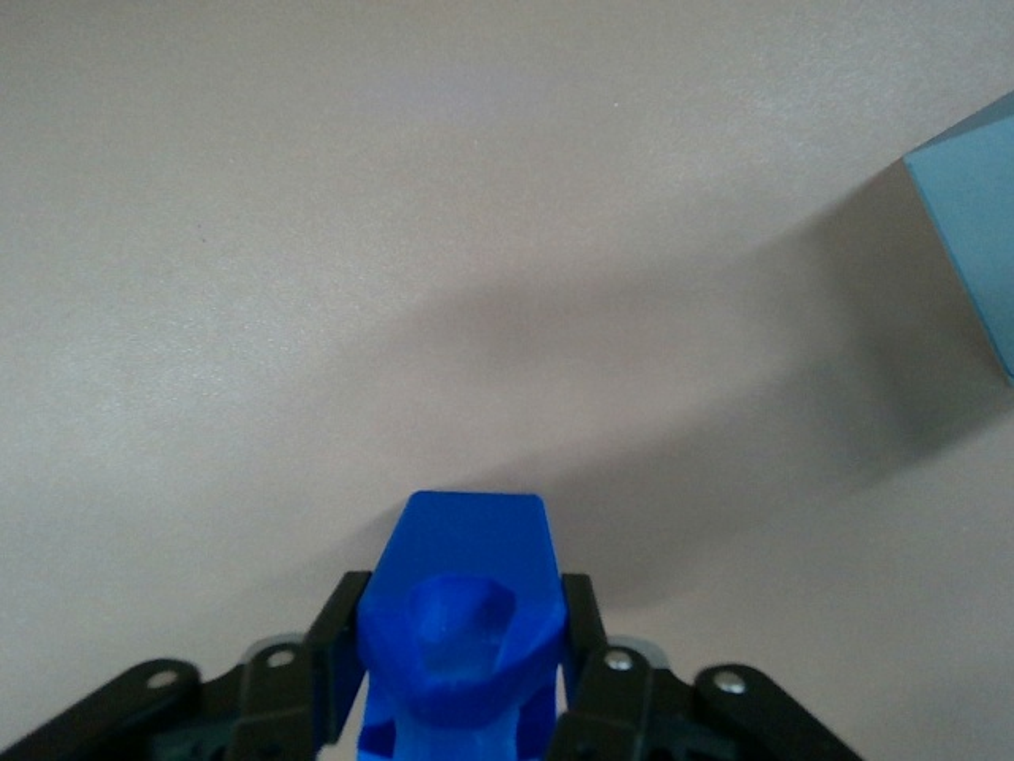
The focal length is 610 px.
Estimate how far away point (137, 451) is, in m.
0.20
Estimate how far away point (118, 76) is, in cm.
19.1
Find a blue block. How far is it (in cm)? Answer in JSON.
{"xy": [463, 609], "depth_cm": 13.8}
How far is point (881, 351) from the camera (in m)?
0.21
